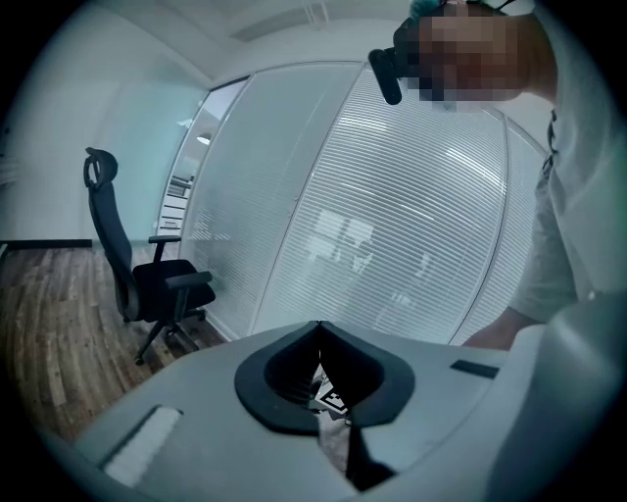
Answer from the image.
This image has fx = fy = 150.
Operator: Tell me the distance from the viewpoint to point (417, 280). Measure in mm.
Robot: 625 millimetres from the camera.
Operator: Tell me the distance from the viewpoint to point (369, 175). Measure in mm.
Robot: 687 millimetres from the camera.
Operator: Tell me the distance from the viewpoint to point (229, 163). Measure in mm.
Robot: 988 millimetres from the camera.
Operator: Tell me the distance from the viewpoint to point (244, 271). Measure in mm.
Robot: 947 millimetres from the camera.
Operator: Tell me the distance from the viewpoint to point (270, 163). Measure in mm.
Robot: 868 millimetres from the camera.
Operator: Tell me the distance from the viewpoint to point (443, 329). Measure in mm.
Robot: 570 millimetres from the camera.
